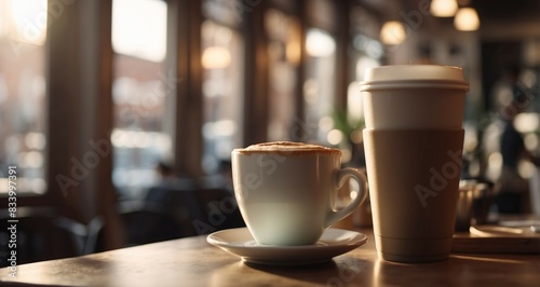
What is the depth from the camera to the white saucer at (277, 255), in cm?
100.1
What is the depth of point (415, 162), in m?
1.035
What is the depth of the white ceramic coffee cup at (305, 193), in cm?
103.9
